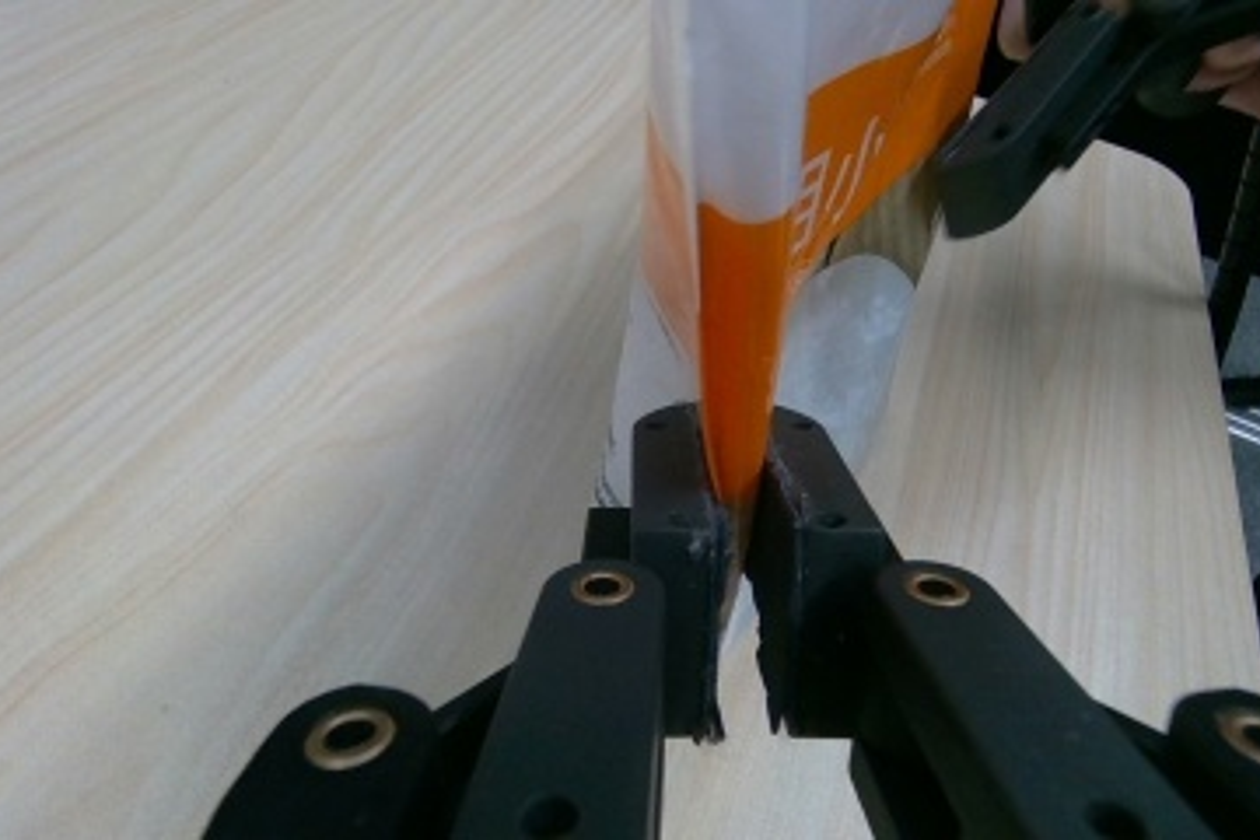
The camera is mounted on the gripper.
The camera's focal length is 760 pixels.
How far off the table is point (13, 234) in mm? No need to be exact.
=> 0 mm
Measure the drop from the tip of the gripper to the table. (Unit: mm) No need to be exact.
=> 81 mm
